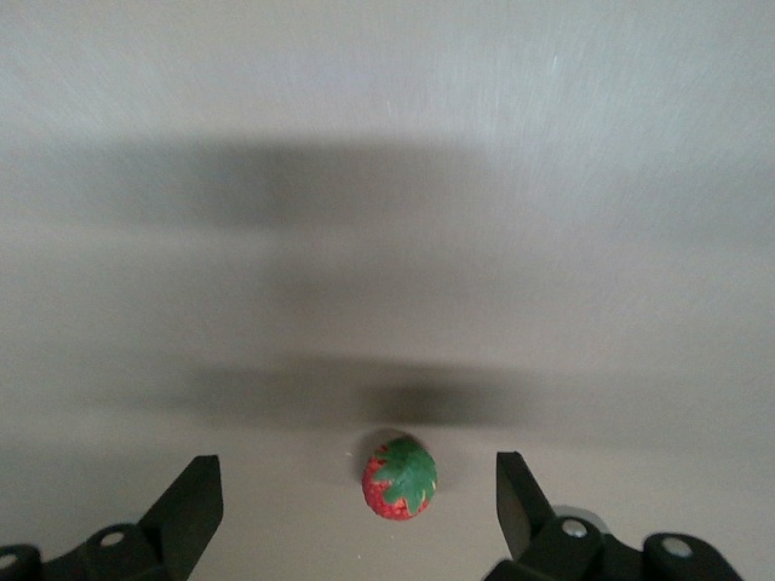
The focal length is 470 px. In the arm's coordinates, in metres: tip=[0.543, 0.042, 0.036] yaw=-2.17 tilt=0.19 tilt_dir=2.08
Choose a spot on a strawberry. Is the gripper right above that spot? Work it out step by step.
Strawberry: pixel (400, 475)
Where the gripper would land: (372, 404)
Error right in the picture ≈ 0.014 m
Error up in the picture ≈ -0.020 m
Picture right, in the arm's axes = (cos(yaw), sin(yaw)) = (cos(-2.17), sin(-2.17)) = (-0.564, -0.826)
Picture up, in the arm's axes = (-sin(yaw), cos(yaw)) = (0.826, -0.564)
Move = error right · picture right + error up · picture up = 0.014 · (-0.564, -0.826) + (-0.020) · (0.826, -0.564) = (-0.024, 0.000) m
Goal = tip + move = (0.543, 0.042) + (-0.024, 0.000) = (0.519, 0.042) m
Distance to move = √((-0.024)² + 0.000²) = 0.024 m
Lined up (within 0.02 m)? 0.024 ≥ 0.02, so no
